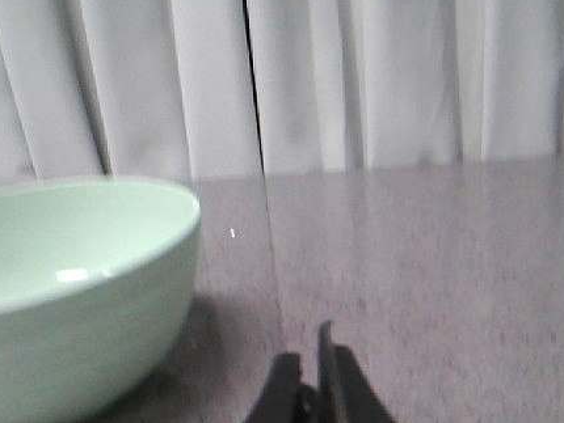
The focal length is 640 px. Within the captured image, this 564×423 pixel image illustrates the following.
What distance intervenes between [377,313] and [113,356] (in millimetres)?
190

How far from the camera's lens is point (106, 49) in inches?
29.97

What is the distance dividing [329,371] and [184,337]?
1.107ft

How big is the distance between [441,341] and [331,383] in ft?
1.01

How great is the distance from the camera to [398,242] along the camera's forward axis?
0.55m

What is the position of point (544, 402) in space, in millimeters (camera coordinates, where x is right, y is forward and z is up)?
(133, 322, -97)

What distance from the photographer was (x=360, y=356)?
0.38 m

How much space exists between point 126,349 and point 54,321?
0.04m

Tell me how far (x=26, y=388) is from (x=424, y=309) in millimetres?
251

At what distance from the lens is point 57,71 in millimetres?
771

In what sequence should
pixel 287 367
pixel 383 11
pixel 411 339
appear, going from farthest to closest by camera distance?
pixel 383 11
pixel 411 339
pixel 287 367

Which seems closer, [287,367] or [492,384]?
[287,367]

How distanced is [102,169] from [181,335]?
1.456 ft

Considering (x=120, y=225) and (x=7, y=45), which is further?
(x=7, y=45)

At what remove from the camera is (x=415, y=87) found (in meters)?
0.74

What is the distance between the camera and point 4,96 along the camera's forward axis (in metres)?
0.79

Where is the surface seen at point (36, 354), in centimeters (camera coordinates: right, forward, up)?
(-10.4, 27.9, -6.1)

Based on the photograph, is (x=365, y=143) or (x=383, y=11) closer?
(x=383, y=11)

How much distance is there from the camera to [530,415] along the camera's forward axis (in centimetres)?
31.5

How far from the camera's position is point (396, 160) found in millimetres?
773

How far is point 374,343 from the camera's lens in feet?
1.29

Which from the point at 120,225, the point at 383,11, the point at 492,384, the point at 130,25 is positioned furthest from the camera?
the point at 130,25

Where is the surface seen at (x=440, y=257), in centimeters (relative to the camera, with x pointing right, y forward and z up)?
(12.6, 50.9, -3.6)
